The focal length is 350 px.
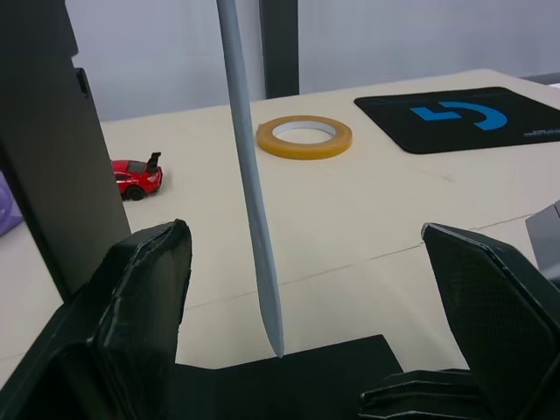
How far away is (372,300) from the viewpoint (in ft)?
0.68

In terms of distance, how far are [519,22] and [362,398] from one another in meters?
1.01

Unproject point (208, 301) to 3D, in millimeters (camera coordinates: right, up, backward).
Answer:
(-42, -56, -209)

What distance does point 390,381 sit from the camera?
0.441 ft

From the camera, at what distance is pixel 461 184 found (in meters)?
0.32

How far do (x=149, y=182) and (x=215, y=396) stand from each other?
21.5 centimetres

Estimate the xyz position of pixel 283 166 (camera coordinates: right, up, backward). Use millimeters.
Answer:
(6, 45, -366)

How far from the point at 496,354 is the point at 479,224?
22.9 centimetres

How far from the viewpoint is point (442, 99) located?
1.721 ft

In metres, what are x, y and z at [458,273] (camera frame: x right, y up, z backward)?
(0.043, -0.015, -0.081)

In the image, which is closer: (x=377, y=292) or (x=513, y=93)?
(x=377, y=292)

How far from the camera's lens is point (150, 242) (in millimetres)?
73

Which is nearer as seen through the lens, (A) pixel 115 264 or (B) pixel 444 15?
(A) pixel 115 264

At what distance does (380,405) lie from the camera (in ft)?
0.43

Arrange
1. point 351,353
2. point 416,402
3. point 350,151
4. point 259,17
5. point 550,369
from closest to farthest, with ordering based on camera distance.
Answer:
1. point 550,369
2. point 416,402
3. point 351,353
4. point 350,151
5. point 259,17

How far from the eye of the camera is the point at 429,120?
456 millimetres

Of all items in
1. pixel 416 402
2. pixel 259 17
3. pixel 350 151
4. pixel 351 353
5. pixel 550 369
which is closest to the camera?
pixel 550 369

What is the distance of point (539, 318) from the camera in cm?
5.8

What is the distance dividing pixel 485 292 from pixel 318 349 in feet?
0.39

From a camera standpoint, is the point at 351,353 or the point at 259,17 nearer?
the point at 351,353

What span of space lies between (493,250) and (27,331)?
24.4 cm

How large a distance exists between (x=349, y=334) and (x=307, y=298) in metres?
0.04

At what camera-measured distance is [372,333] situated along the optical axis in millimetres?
185
